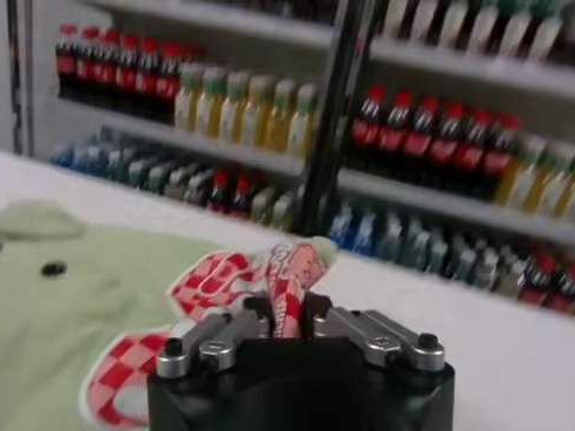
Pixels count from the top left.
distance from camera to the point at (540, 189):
1047 mm.
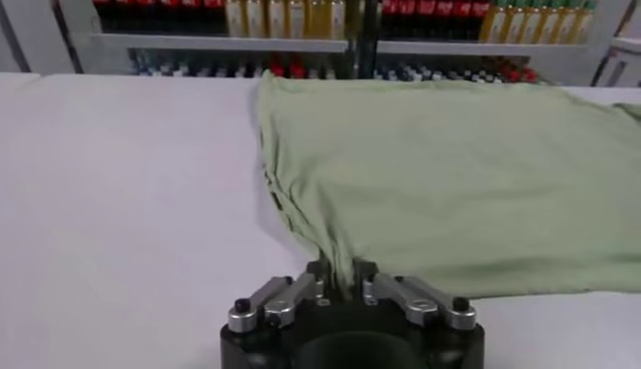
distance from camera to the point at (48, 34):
1644 mm.
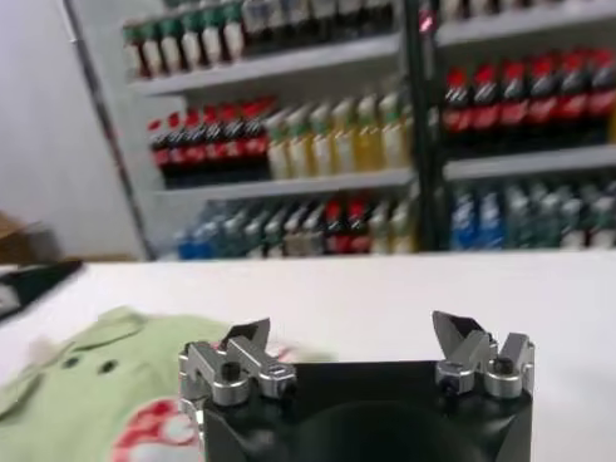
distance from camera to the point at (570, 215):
1100 mm.
